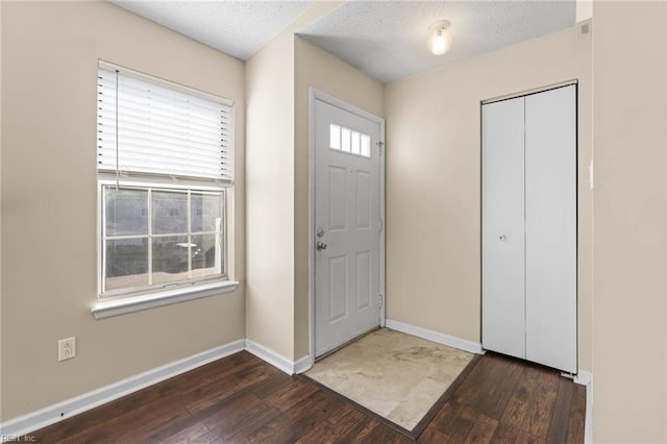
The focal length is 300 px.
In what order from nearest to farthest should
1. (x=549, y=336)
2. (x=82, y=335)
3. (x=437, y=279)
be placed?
(x=82, y=335) < (x=549, y=336) < (x=437, y=279)

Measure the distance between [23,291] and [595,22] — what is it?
2501 millimetres

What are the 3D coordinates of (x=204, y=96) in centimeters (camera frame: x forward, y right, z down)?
(245, -105, -103)

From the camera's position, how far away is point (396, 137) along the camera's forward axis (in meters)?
3.09

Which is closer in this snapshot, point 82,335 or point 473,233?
point 82,335

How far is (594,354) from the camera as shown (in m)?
0.36

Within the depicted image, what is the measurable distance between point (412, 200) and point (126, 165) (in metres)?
2.40

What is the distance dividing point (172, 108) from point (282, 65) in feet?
2.98

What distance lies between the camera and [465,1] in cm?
192

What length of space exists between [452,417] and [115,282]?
91.8 inches

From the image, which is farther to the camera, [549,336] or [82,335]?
[549,336]

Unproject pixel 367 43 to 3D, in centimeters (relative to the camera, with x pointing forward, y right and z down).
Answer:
(239, 27, -143)

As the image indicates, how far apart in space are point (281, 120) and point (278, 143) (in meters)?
0.18

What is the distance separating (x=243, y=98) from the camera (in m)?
2.70

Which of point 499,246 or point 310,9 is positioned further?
point 499,246

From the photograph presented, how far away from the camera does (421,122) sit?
290 cm

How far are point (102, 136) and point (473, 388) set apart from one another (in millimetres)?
3009

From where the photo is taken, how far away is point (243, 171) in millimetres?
2705

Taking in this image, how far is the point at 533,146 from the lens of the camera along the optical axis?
7.65 ft

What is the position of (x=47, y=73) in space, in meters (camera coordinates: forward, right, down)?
(1.73, -1.65, -0.86)

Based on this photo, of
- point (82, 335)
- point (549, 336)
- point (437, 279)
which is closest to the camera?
point (82, 335)

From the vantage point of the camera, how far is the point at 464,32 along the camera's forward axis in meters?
2.24

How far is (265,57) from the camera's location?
2.49 m
